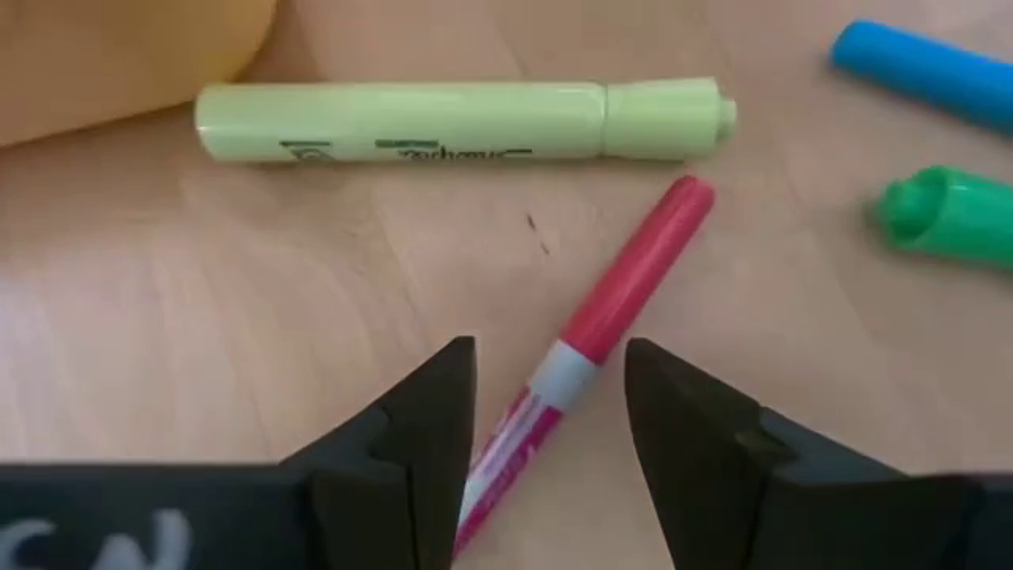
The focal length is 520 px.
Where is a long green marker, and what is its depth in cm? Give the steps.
Position in the image: (652, 119)
Edges: (197, 125), (735, 118)
Apparent size = √((735 − 197)² + (125 − 118)²) = 538 px
Physical size ≈ 12.2 cm
Depth = focal length × physical size / apparent size = 520 × 12.2 / 538 = 11.8 cm
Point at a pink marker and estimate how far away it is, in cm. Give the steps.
Position in the image: (610, 309)
Edges: (552, 349), (592, 377)
Apparent size = √((592 − 552)² + (377 − 349)²) = 49 px
Physical size ≈ 1.1 cm
Depth = focal length × physical size / apparent size = 520 × 1.1 / 49 = 11.7 cm
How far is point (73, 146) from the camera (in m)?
0.137
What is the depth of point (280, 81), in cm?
13.3
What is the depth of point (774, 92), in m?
0.124
